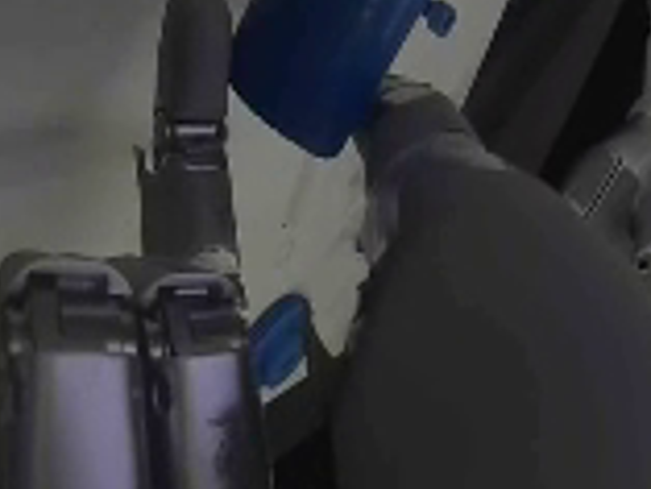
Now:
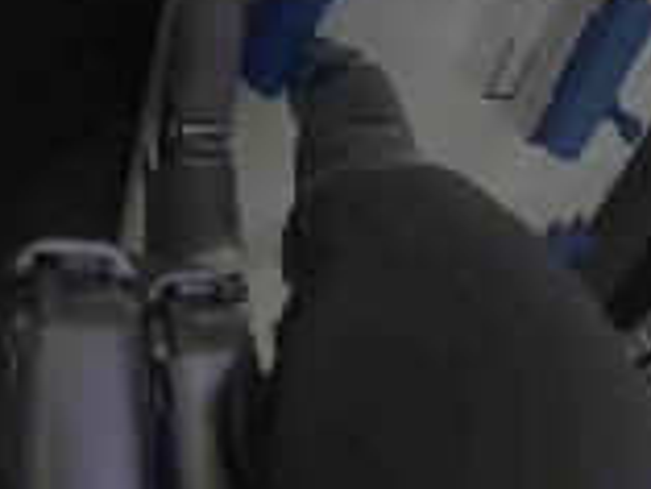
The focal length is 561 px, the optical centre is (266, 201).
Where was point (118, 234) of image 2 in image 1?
out of view
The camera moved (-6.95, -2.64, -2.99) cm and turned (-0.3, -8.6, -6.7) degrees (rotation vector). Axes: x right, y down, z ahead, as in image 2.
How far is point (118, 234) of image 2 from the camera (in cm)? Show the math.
In image 1: out of view, so can't triangulate
Depth ≈ 15.2 cm
